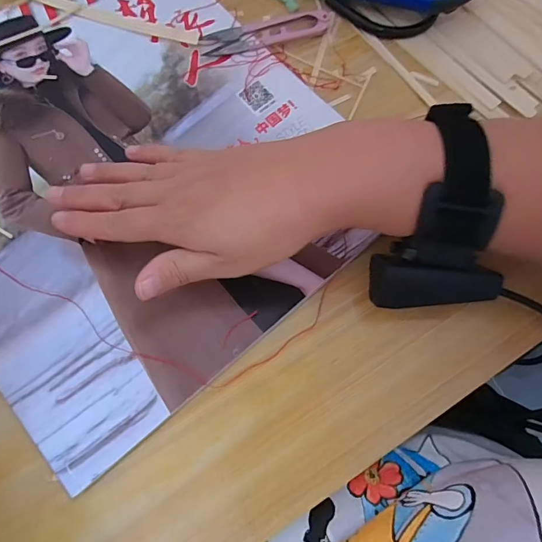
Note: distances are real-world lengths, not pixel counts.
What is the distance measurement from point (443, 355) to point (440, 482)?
77mm

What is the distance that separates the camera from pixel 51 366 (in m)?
0.248

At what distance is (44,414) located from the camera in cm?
23.9

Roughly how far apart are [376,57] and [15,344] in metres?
0.329

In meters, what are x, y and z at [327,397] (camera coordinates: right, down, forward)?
(0.035, 0.079, 0.256)

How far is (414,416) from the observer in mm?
254

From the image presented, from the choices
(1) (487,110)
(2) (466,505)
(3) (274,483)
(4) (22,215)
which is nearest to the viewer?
(2) (466,505)

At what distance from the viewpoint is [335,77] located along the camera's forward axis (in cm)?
31.8

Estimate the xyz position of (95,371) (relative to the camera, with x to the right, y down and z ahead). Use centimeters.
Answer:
(-10.8, 6.2, 25.1)

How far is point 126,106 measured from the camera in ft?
0.997

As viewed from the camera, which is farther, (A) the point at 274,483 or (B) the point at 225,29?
(B) the point at 225,29

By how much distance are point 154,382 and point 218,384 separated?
0.039 m

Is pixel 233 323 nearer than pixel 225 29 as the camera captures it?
Yes

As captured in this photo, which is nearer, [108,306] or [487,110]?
[108,306]

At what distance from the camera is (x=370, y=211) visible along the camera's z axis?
0.210 metres

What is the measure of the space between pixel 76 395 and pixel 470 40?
0.381 m

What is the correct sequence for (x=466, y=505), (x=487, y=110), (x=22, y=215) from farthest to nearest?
(x=487, y=110) → (x=22, y=215) → (x=466, y=505)

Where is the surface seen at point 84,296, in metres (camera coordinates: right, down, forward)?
(-0.120, 0.017, 0.264)

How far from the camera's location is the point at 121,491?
237 mm

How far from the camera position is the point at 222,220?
0.719 feet

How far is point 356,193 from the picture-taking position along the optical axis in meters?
0.208

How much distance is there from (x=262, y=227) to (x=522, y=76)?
9.98 inches

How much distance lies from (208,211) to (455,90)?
22.6cm
